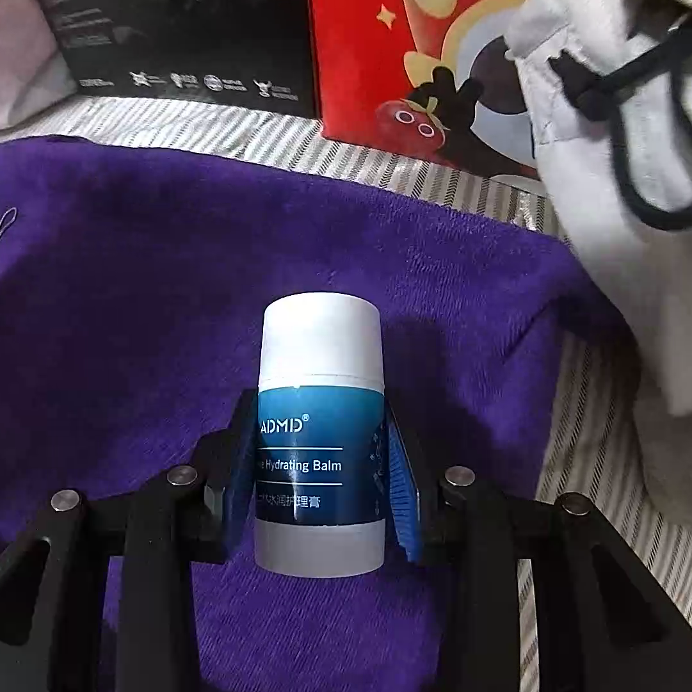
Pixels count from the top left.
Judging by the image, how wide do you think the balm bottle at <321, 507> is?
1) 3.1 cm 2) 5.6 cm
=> 1) 3.1 cm
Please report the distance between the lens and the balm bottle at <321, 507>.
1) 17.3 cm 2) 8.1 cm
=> 2) 8.1 cm
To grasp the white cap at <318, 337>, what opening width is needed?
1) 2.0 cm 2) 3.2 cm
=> 2) 3.2 cm
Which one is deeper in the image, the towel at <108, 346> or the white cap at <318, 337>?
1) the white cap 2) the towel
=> 2) the towel
